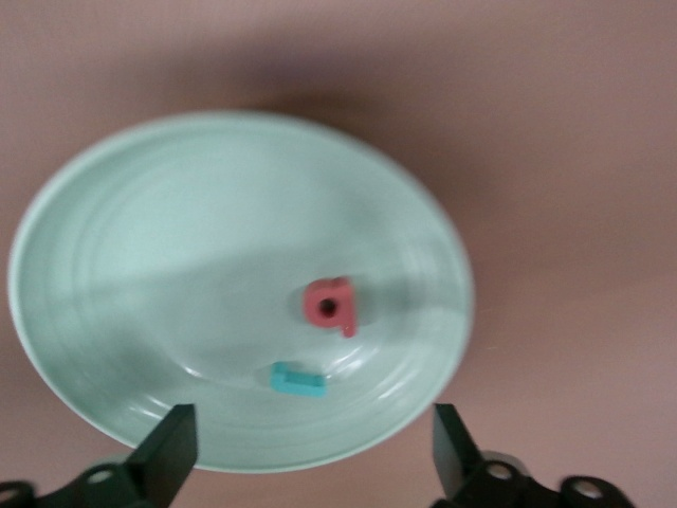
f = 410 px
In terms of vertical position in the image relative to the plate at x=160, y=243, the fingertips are further down.
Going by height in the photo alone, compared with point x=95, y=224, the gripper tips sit lower.
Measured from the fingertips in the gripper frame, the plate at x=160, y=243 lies 7 cm to the left, 7 cm up and 2 cm forward.
